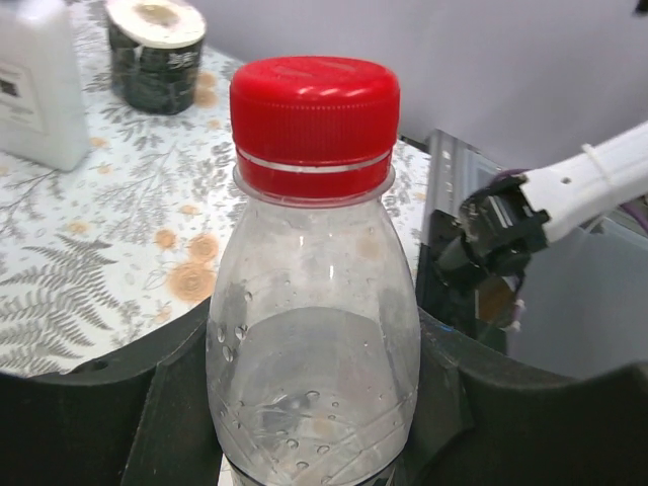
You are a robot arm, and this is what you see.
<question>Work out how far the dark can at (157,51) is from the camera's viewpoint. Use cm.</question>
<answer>41.9</answer>
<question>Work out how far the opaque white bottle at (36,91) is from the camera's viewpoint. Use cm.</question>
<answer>32.8</answer>
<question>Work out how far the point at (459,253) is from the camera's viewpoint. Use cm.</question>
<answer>46.1</answer>
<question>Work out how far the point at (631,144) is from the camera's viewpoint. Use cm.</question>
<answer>34.6</answer>
